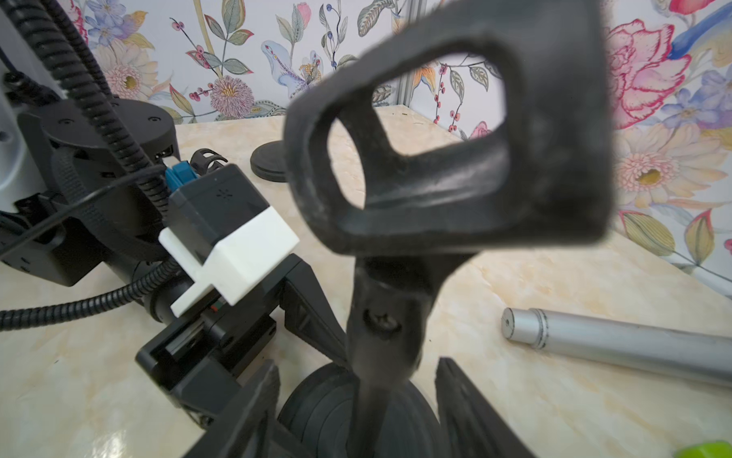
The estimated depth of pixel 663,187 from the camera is 36.5 centimetres.
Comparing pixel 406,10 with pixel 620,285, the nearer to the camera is pixel 620,285.
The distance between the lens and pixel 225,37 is 53.5 centimetres.
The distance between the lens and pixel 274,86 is 62.0 centimetres.
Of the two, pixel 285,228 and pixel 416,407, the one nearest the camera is pixel 285,228.
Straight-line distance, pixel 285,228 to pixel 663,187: 49.0 centimetres.
